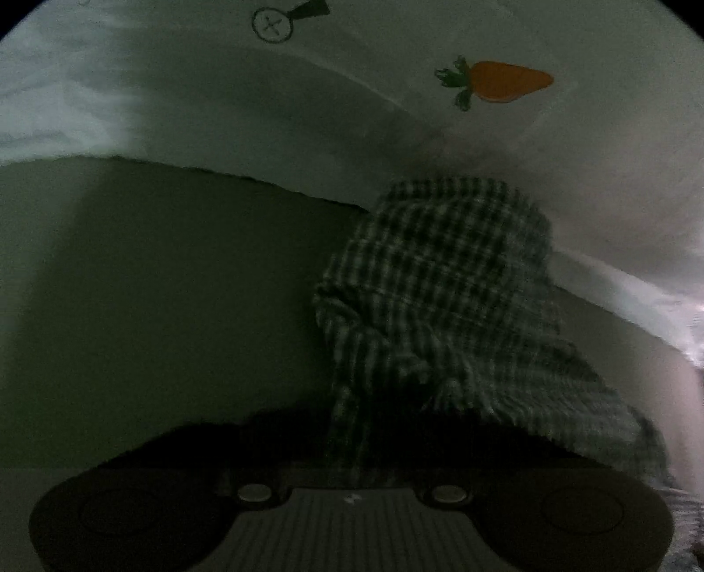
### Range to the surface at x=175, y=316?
Approx. 16.6 centimeters

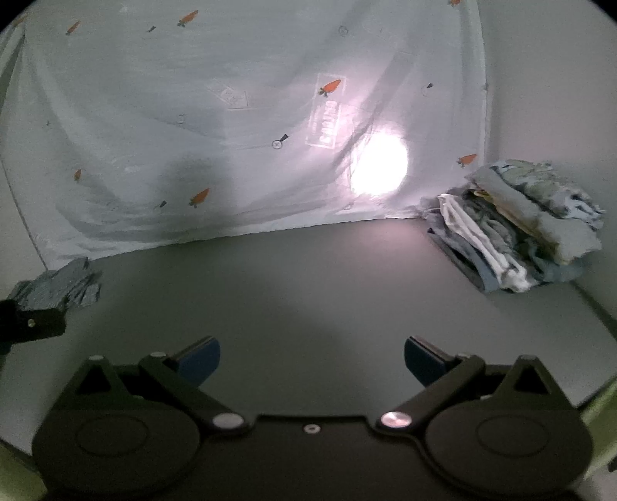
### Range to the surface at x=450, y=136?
Approx. 73.3 centimeters

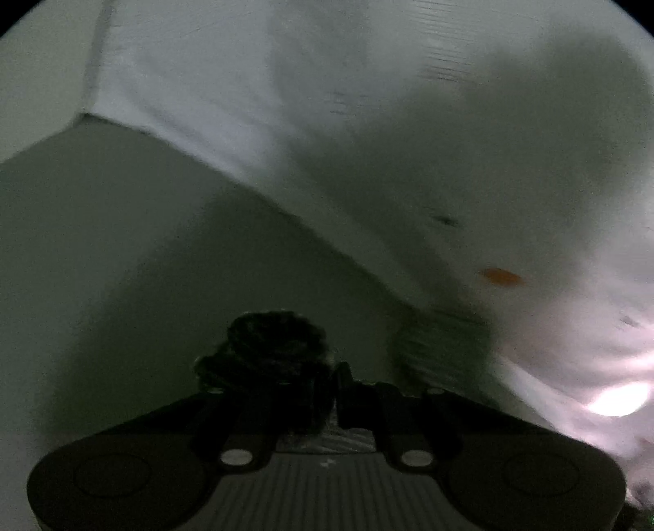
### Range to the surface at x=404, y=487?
Approx. 4.9 centimeters

